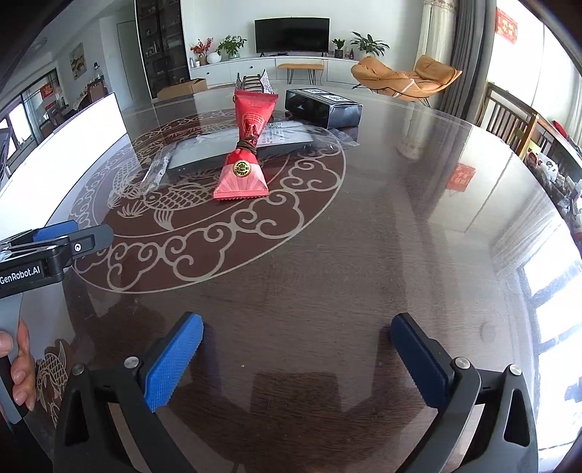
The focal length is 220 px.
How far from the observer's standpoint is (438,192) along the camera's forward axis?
0.189 meters

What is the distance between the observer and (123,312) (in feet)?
0.387

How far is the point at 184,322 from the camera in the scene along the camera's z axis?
96mm

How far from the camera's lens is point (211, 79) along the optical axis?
217.4 centimetres

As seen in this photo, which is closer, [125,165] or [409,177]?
[409,177]

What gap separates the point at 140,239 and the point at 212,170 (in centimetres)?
9.9

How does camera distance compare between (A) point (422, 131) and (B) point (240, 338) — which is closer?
(B) point (240, 338)

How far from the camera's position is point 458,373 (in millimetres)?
55

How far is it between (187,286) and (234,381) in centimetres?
6.7

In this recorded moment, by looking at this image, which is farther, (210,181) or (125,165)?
(125,165)

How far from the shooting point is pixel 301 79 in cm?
206.5

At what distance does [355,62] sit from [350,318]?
2829 mm

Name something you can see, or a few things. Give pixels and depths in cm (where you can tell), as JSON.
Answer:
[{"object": "black box", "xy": [322, 107], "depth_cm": 23.7}, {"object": "clear plastic bag", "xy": [204, 149]}, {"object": "red snack pouch", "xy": [247, 156], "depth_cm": 17.3}, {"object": "tall white box wall", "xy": [73, 145]}]

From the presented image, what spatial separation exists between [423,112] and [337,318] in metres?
0.487

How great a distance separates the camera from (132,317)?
116mm

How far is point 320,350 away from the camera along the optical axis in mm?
110

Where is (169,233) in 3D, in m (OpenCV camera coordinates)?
(-0.099, -0.014, 0.159)

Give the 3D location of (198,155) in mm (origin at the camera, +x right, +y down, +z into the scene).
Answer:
(-100, -99, 206)
